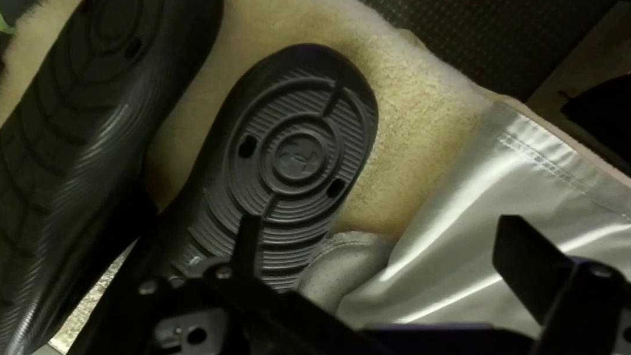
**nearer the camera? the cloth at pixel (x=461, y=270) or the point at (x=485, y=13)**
cloth at pixel (x=461, y=270)

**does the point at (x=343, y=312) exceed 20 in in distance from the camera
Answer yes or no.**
no

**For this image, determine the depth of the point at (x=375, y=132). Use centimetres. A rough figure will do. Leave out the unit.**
23

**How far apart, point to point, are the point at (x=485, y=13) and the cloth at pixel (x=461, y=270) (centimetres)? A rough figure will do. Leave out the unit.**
111

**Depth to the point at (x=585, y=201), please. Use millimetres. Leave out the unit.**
228

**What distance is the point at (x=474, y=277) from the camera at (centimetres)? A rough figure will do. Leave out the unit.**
24

